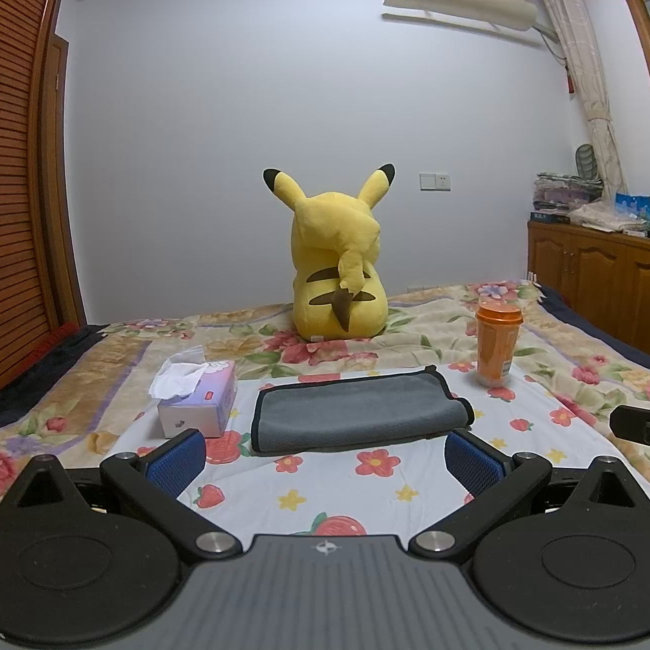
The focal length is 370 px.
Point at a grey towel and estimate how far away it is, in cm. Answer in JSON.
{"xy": [357, 410], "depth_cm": 53.2}
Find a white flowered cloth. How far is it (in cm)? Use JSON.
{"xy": [375, 480], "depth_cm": 40.3}
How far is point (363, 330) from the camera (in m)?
0.876
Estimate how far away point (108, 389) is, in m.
0.646
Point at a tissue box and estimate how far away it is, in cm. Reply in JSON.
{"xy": [197, 400], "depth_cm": 48.4}
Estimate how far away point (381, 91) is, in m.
1.557
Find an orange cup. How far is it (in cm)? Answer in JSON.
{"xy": [497, 348], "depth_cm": 56.4}
